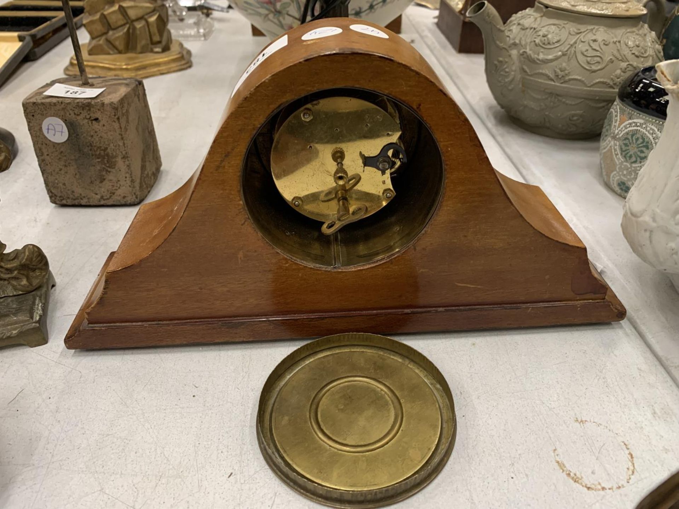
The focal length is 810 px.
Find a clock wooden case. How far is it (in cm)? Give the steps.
Position in the image: (354, 267)
Endpoints: (122, 242), (558, 214)
Apparent size = sqrt((558 - 122)^2 + (242 - 214)^2) = 437 px
Real size: about 25.0 cm
Depth = focal length * real size / apparent size = 810 * 25.0 / 437 = 46.3 cm
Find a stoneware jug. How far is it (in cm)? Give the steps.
Position in the image: (631, 129)
Endpoints: (612, 189), (652, 66)
Apparent size = sqrt((652 - 612)^2 + (189 - 66)^2) = 129 px
Real size: about 9.5 cm
Depth = focal length * real size / apparent size = 810 * 9.5 / 129 = 59.7 cm
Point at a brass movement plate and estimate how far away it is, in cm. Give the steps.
Position in the image: (320, 158)
Endpoints: (287, 202), (392, 108)
Apparent size = sqrt((392 - 287)^2 + (202 - 108)^2) = 141 px
Real size: about 8.0 cm
Depth = focal length * real size / apparent size = 810 * 8.0 / 141 = 46.0 cm
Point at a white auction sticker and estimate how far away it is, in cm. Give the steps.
Position in the image: (261, 59)
Endpoints: (231, 92), (286, 34)
Apparent size = sqrt((286 - 231)^2 + (92 - 34)^2) = 80 px
Real size: about 4.5 cm
Depth = focal length * real size / apparent size = 810 * 4.5 / 80 = 45.6 cm
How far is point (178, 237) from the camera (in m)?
0.44
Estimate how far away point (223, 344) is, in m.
0.48
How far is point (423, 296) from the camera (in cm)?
47.1
